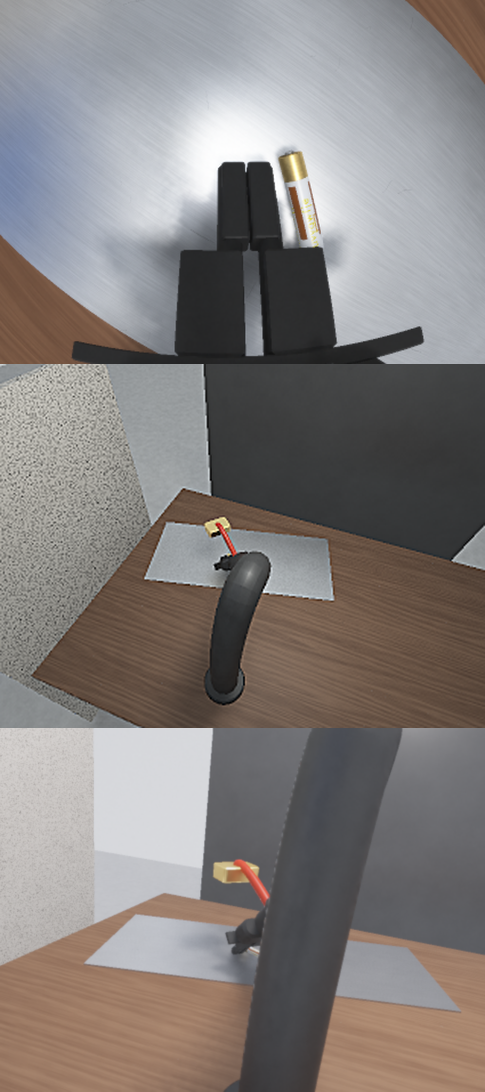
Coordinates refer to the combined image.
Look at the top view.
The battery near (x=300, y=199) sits 11.6cm from the camera.
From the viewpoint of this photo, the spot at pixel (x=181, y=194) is 12.2cm away.
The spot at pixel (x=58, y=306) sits 12.5cm from the camera.
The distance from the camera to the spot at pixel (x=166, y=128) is 11.8cm.
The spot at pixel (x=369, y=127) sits 12.7cm from the camera.
